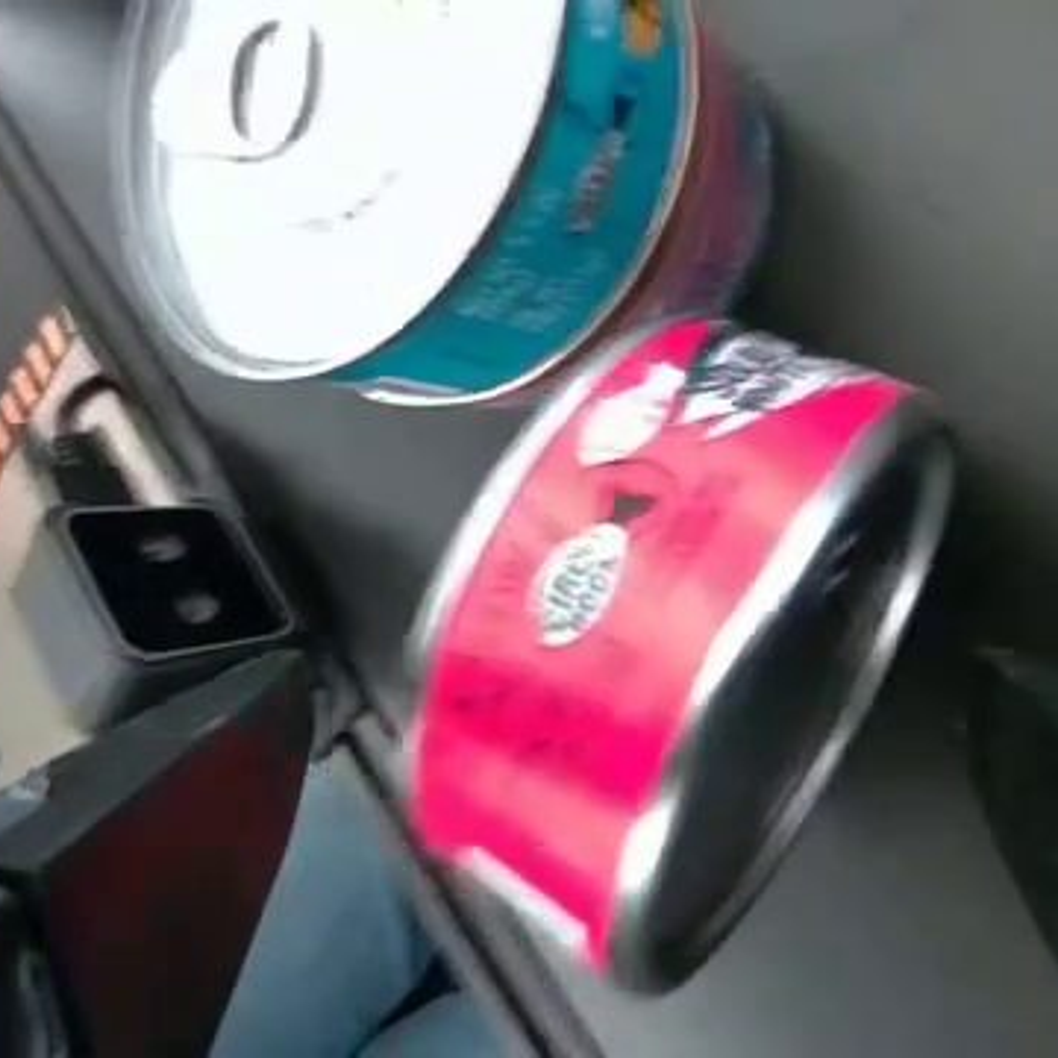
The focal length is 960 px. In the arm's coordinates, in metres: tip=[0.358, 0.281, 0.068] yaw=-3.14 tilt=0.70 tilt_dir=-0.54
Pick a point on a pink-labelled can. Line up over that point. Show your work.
Pink-labelled can: at (653, 662)
Going straight down, the gripper lands at: (654, 691)
Offset right in the image ≈ 0.009 m
Offset up in the image ≈ 0.006 m
Image right, in the arm's axes = (cos(yaw), sin(yaw)) = (cos(-3.14), sin(-3.14)) = (-1.000, -0.002)
Image up, in the arm's axes = (-sin(yaw), cos(yaw)) = (0.002, -1.000)
Move = offset right × image right + offset up × image up = 0.009 × (-1.000, -0.002) + 0.006 × (0.002, -1.000) = (-0.009, -0.006) m
Target = tip + move = (0.358, 0.281) + (-0.009, -0.006) = (0.349, 0.275) m
Length of the move = √((-0.009)² + (-0.006)²) = 0.011 m
Lined up before moving (within 0.02 m)? 0.011 < 0.02, so yes
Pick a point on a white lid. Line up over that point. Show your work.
White lid: at (409, 177)
Going straight down, the gripper lands at: (654, 691)
Offset right in the image ≈ -0.031 m
Offset up in the image ≈ 0.061 m
Image right, in the arm's axes = (cos(yaw), sin(yaw)) = (cos(-3.14), sin(-3.14)) = (-1.000, -0.002)
Image up, in the arm's axes = (-sin(yaw), cos(yaw)) = (0.002, -1.000)
Move = offset right × image right + offset up × image up = -0.031 × (-1.000, -0.002) + 0.061 × (0.002, -1.000) = (0.031, -0.061) m
Target = tip + move = (0.358, 0.281) + (0.031, -0.061) = (0.389, 0.220) m
Length of the move = √(0.031² + (-0.061)²) = 0.068 m
Lined up before moving (within 0.02 m)? 0.068 ≥ 0.02, so no
